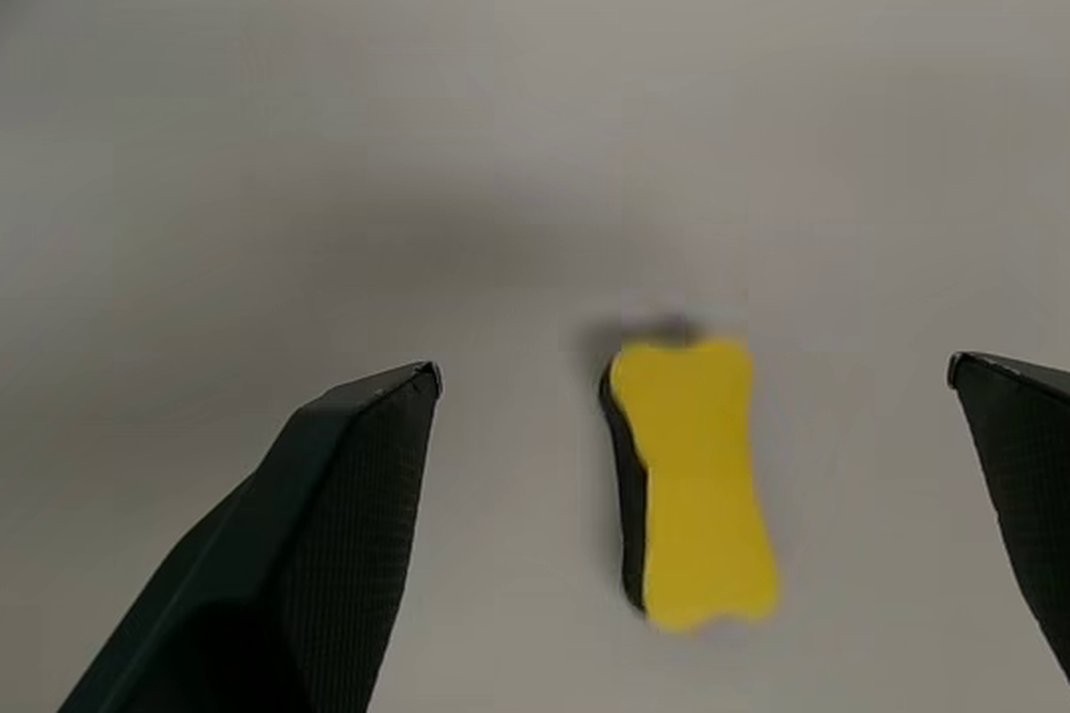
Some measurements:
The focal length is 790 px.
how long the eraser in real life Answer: That's around 6.6 cm.
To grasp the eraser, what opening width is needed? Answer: Maybe 3.4 cm.
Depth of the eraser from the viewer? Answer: That's 18.8 cm.
